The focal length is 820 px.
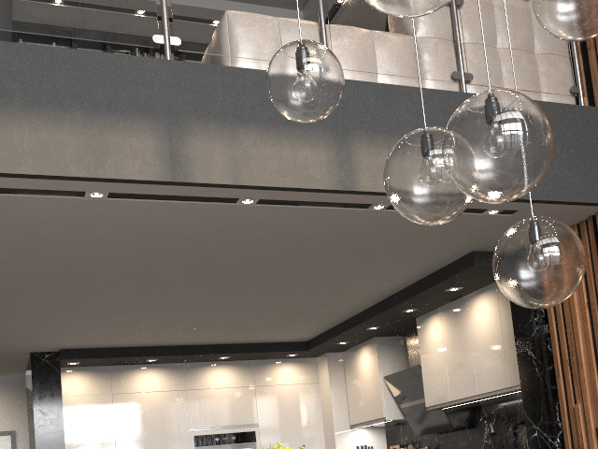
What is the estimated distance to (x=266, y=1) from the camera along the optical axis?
4.51m

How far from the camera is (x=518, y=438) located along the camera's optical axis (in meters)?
6.38

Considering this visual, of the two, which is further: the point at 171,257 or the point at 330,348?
the point at 330,348

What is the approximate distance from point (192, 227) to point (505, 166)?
306 centimetres

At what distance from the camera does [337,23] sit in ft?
15.1

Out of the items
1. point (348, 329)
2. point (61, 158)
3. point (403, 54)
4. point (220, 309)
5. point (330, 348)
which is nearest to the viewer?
point (61, 158)

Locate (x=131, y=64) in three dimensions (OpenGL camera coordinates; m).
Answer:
(-0.77, 0.72, -4.04)

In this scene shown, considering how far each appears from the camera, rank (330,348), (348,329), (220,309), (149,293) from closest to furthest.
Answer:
1. (149,293)
2. (220,309)
3. (348,329)
4. (330,348)

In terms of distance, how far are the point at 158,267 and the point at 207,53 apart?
154 cm

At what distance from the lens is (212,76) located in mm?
4169

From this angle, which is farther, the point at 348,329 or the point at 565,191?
the point at 348,329

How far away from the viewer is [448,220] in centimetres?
205

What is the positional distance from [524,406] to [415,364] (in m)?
2.31

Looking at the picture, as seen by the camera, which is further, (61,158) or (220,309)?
(220,309)

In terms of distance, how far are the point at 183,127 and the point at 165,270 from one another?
1.58m

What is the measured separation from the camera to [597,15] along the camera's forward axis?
1.98 meters

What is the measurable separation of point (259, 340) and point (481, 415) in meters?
2.41

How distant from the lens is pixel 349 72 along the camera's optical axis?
4.58m

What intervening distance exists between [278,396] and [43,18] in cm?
546

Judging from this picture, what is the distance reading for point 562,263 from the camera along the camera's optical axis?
200 centimetres

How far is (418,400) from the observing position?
743 cm

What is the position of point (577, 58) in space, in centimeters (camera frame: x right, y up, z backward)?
(170, 100, -515)

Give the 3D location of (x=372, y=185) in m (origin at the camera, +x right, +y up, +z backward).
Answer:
(0.38, 0.19, -4.29)
